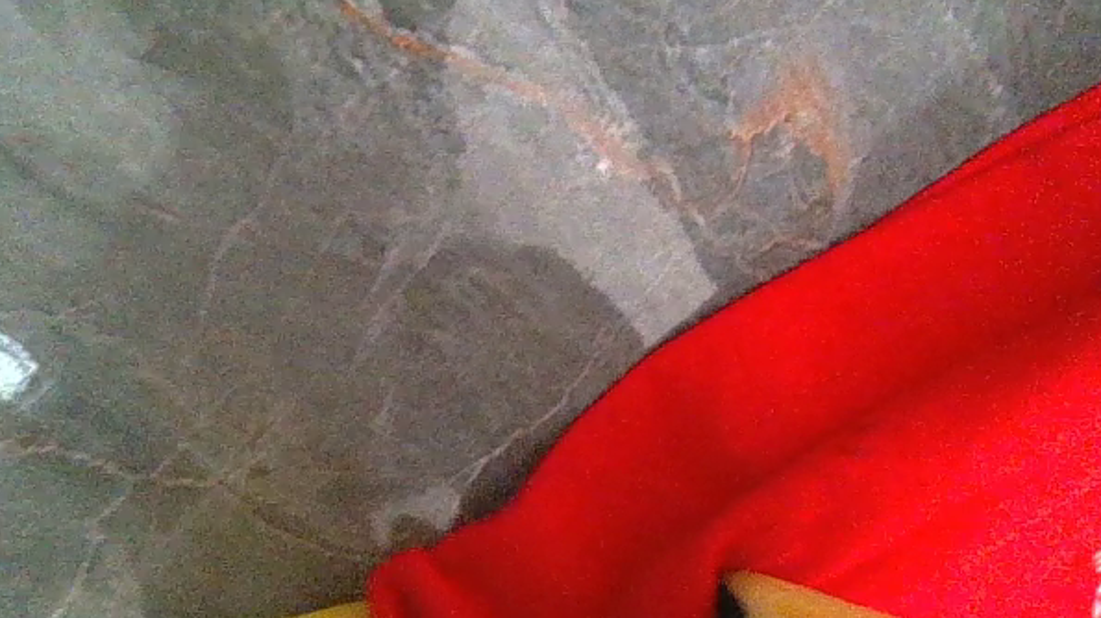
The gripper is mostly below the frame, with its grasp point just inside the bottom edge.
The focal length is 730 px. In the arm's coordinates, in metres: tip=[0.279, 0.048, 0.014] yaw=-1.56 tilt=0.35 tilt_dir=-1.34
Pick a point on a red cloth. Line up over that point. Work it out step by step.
Red cloth: pixel (900, 432)
Where the gripper would land: (547, 611)
Offset right in the picture ≈ 0.046 m
Offset up in the picture ≈ 0.021 m
Picture right, in the arm's axes = (cos(yaw), sin(yaw)) = (cos(-1.56), sin(-1.56)) = (0.011, -1.000)
Picture up, in the arm's axes = (-sin(yaw), cos(yaw)) = (1.000, 0.011)
Move = offset right × picture right + offset up × picture up = 0.046 × (0.011, -1.000) + 0.021 × (1.000, 0.011) = (0.022, -0.046) m
New position = tip + move = (0.279, 0.048) + (0.022, -0.046) = (0.301, 0.002) m
Distance to move = √(0.022² + (-0.046)²) = 0.051 m
Lined up before the move (within 0.02 m)? 0.051 ≥ 0.02, so no
